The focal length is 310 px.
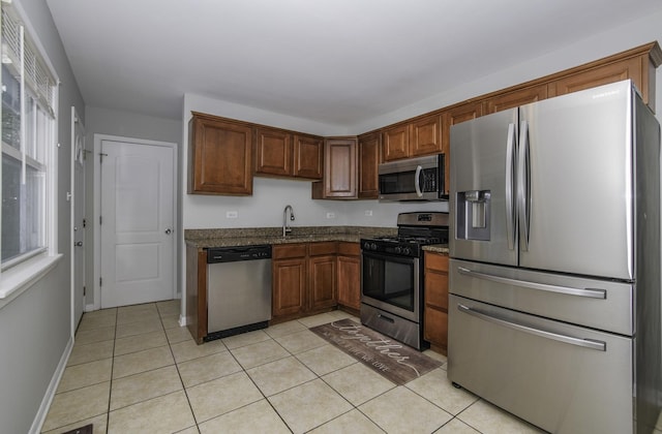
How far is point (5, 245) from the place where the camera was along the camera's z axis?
4.86 ft

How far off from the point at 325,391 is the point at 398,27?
2.55 meters

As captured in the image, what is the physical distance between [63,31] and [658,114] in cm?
411

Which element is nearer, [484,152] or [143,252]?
[484,152]

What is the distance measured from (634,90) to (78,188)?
4503mm

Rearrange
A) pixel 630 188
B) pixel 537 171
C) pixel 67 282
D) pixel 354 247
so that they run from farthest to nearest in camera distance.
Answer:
pixel 354 247
pixel 67 282
pixel 537 171
pixel 630 188

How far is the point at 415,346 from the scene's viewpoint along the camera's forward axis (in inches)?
108

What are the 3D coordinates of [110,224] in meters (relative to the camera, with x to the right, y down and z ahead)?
(-2.77, 0.10, 3.92)

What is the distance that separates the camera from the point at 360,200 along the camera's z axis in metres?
4.39

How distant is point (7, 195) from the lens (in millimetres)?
1517

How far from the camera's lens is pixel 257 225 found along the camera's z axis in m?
3.89

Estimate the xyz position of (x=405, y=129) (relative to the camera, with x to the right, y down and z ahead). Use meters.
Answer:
(0.81, -0.94, 3.36)

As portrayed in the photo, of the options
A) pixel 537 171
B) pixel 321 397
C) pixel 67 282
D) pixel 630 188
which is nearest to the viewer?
pixel 630 188

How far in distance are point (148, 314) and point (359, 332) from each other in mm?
2501

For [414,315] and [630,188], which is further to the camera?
[414,315]

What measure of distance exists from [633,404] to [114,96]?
4.83 metres

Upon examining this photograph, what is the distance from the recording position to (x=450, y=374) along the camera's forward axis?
7.13ft

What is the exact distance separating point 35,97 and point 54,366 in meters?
1.74

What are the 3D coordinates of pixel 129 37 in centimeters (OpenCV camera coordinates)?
(-150, -134, 233)

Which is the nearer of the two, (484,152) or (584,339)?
(584,339)

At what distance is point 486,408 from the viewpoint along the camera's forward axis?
1.94 metres

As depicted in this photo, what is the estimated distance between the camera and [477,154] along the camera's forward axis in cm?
199

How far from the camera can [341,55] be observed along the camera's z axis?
255 cm
